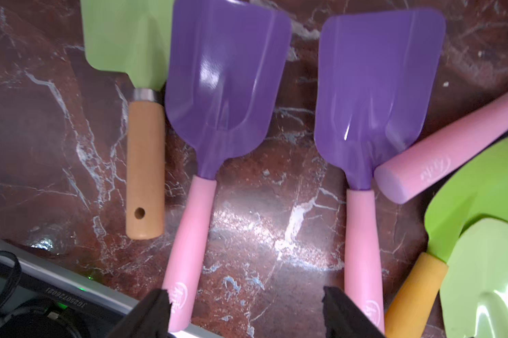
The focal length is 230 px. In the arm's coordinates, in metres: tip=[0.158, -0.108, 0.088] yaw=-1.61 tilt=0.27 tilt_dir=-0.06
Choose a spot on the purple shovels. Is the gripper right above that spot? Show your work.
Purple shovels: pixel (226, 72)
Going straight down, the gripper lands at: (243, 218)
Gap right in the image ≈ -0.010 m
Gap up in the image ≈ 0.096 m
Image right, in the arm's axes = (cos(yaw), sin(yaw)) = (cos(-1.61), sin(-1.61)) = (-0.039, -0.999)
Image up, in the arm's axes = (-sin(yaw), cos(yaw)) = (0.999, -0.039)
Move = gap right × image right + gap up × image up = -0.010 × (-0.039, -0.999) + 0.096 × (0.999, -0.039) = (0.096, 0.006) m
New position = tip + move = (0.158, -0.108) + (0.096, 0.006) = (0.254, -0.102) m
Length of the move = √(0.096² + 0.006²) = 0.096 m
Lined up (within 0.02 m)? 0.096 ≥ 0.02, so no
